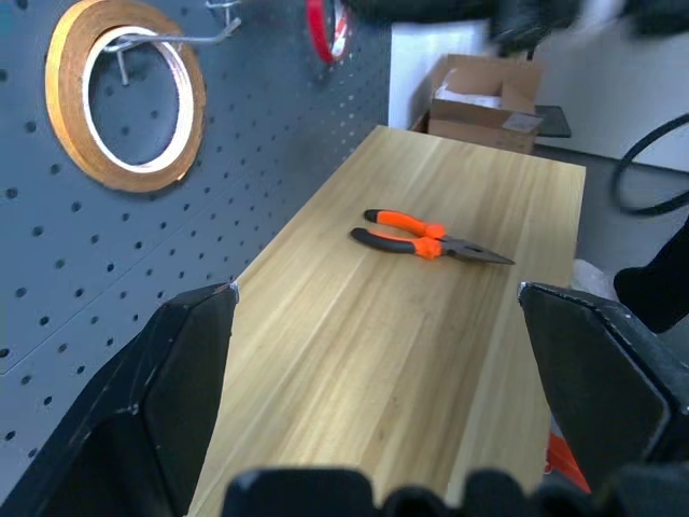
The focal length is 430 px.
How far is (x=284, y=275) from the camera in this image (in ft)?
1.341

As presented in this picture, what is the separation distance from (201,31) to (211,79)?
31 millimetres

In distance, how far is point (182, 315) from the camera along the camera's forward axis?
76 mm

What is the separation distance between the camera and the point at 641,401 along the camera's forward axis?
6.5 centimetres

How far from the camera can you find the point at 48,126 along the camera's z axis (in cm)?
20.8

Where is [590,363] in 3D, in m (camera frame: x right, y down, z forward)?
(0.045, 0.019, 0.077)

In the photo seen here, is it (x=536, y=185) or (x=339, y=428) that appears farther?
(x=536, y=185)

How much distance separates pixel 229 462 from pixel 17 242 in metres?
0.183

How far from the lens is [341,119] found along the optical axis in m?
0.514

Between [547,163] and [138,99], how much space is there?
48.7cm

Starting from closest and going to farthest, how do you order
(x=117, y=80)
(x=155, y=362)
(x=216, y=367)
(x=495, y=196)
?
(x=155, y=362)
(x=216, y=367)
(x=117, y=80)
(x=495, y=196)

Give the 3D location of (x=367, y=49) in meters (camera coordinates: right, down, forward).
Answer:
(0.028, -0.261, 0.519)

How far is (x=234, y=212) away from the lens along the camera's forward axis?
0.372 m

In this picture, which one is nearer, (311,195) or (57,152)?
(57,152)

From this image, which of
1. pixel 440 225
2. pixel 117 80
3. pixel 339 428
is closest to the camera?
pixel 117 80

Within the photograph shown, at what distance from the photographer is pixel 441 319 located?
1.208 feet

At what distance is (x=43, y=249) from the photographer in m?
0.225

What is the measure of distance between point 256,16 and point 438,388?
31.4 centimetres

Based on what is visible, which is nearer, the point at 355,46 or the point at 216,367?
the point at 216,367

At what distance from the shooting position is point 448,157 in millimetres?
562

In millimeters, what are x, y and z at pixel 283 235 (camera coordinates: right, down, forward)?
(-64, -28, 452)

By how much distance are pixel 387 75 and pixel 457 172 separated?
0.615 ft

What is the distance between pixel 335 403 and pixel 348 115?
357mm
